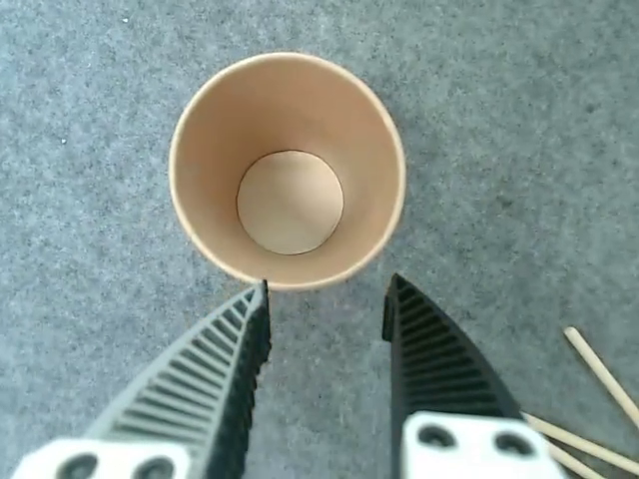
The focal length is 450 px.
* **pixel (593,235) depth value:** 9 inches.
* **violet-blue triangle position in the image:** Can't see any violet-blue triangle.
* **estimated depth of pixel (16,107):** 9 inches.
* **upright tan paper cup position in the image:** (288,170)
